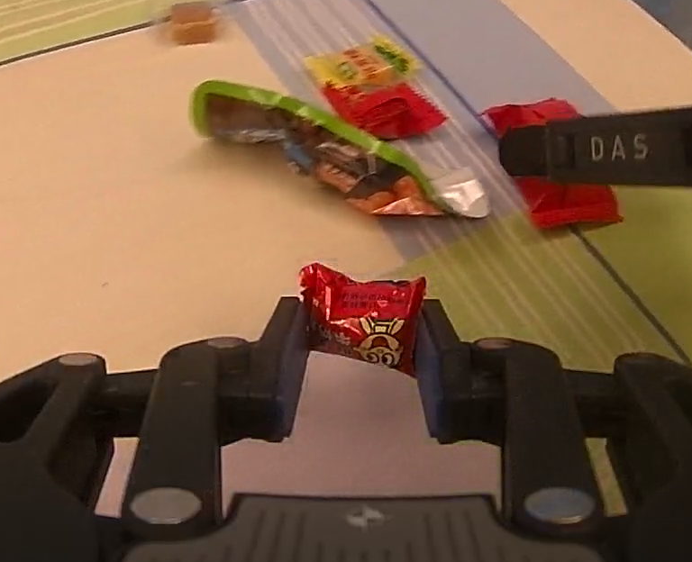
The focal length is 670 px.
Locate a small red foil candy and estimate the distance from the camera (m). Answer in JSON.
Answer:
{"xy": [366, 315], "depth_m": 0.152}

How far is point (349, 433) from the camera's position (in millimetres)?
205

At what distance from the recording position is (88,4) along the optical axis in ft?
1.00

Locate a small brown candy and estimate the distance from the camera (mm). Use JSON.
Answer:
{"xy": [193, 22], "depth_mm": 296}

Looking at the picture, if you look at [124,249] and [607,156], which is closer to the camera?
[607,156]

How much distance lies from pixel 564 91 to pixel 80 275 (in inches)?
9.50

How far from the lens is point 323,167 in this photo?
9.56 inches

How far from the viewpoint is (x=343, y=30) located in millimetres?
321

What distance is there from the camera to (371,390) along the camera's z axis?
8.42 inches

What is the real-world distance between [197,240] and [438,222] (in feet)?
0.30

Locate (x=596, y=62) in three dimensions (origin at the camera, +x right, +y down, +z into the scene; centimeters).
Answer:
(13.7, -11.5, 33.5)

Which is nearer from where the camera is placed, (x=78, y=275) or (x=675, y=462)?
(x=675, y=462)

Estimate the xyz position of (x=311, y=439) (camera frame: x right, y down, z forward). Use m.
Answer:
(-0.011, 0.049, 0.202)

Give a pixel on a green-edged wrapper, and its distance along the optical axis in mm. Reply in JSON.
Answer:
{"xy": [327, 142], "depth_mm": 238}

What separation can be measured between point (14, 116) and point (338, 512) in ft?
0.83

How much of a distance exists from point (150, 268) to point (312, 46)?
0.15 meters

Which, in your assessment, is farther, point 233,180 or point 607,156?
point 233,180

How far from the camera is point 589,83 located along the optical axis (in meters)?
0.32

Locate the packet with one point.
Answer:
(561, 194)

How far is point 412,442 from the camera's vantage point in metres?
0.20

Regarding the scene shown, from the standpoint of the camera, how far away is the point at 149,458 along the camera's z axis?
0.242 feet
